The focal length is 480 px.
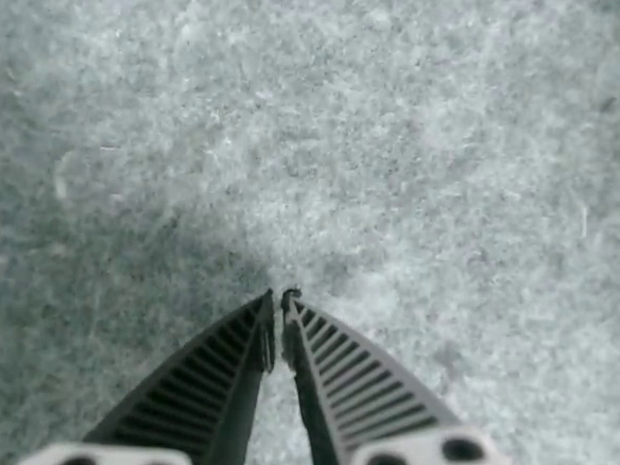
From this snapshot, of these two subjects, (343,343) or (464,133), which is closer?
(343,343)

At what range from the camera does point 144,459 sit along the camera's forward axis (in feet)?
0.237

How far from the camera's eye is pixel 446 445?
0.075 meters

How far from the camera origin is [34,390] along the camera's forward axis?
4.92 inches

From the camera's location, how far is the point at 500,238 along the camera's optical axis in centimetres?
13.9

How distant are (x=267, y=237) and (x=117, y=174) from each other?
4.4 centimetres

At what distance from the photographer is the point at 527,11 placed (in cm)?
14.4

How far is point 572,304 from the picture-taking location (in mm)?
139

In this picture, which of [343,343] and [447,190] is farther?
[447,190]

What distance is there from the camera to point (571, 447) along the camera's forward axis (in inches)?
5.38

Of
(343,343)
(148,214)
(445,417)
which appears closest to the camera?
(445,417)

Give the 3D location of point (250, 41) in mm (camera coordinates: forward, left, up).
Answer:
(136, 17, 54)

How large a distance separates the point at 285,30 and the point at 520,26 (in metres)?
0.070

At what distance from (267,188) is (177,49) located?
0.046 metres

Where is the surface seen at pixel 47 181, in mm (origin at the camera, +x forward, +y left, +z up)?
(129, 71, 14)

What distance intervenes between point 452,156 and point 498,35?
0.127 ft

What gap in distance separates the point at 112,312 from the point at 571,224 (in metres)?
0.132

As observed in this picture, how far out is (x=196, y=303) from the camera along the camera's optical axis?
13.0 cm

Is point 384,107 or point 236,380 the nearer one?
point 236,380

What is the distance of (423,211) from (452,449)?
0.244ft

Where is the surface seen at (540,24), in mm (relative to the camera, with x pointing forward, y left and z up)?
(144, -68, 61)

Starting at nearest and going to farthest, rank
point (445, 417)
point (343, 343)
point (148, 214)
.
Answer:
point (445, 417) < point (343, 343) < point (148, 214)

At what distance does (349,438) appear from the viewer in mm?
79
